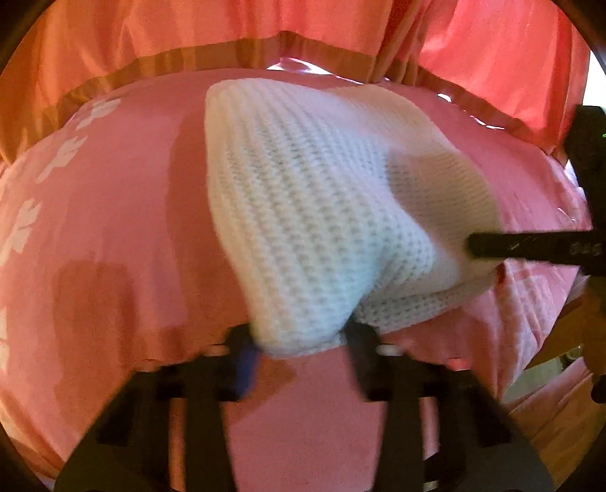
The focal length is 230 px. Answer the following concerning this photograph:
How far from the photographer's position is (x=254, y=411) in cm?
10.3

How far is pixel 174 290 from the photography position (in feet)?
0.425

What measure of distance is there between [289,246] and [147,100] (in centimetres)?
40.8

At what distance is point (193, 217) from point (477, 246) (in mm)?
203

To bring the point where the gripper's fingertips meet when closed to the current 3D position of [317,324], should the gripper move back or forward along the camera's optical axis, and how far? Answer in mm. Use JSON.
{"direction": "back", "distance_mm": 50}

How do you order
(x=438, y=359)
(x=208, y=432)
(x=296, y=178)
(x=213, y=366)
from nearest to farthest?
(x=208, y=432) < (x=213, y=366) < (x=296, y=178) < (x=438, y=359)

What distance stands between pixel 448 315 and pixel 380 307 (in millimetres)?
93

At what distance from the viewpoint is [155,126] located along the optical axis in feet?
0.763

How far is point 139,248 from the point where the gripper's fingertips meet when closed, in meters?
0.123

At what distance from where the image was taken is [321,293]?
0.082 m

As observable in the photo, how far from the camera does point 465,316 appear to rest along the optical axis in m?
0.163

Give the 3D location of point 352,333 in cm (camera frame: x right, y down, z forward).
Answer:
(2.0, 3.5, 8.4)

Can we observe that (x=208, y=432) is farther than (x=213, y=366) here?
No

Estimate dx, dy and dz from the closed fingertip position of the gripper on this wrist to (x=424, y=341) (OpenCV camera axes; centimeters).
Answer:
(9.4, 4.0, 1.8)

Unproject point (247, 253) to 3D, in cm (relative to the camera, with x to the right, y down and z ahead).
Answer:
(-1.9, 0.4, 8.0)

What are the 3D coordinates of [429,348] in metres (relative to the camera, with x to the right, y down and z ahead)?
(0.098, 0.081, 0.146)

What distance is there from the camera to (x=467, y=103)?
0.448 metres

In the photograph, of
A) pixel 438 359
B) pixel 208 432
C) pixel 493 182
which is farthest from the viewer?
pixel 493 182

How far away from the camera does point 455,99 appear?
461 mm

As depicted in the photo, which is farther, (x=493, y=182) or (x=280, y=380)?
(x=493, y=182)

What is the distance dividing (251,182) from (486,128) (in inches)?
29.53

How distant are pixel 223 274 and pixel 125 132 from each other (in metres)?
0.272

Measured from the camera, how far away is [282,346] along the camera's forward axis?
79 millimetres

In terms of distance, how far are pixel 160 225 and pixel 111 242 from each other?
46mm

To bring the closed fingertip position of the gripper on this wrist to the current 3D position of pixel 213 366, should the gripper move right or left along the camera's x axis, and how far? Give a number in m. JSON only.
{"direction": "left", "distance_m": 0.028}

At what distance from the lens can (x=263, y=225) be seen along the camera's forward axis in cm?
8.1
